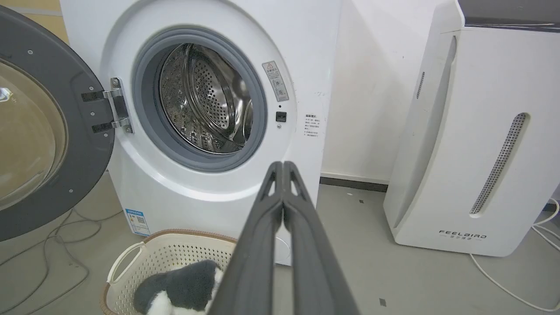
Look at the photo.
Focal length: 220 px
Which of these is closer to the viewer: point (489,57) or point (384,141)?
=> Point (489,57)
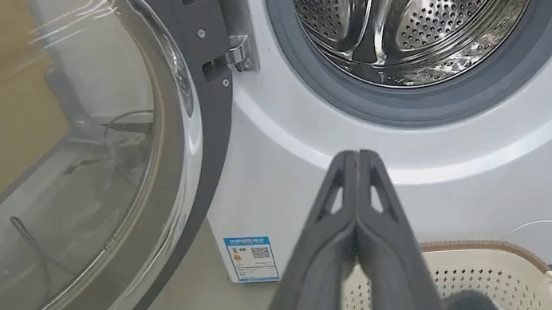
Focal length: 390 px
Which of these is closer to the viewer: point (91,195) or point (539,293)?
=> Point (91,195)
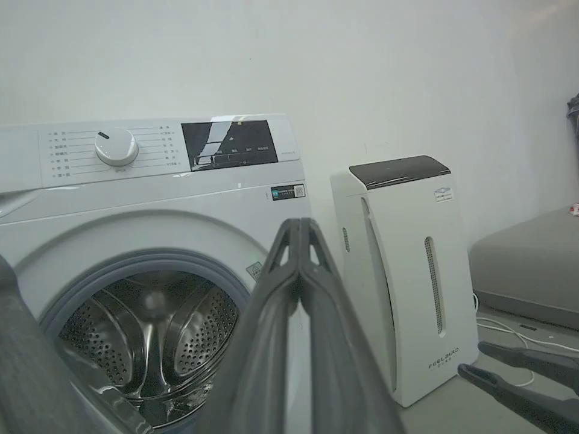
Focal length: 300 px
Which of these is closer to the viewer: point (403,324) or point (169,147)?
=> Point (169,147)
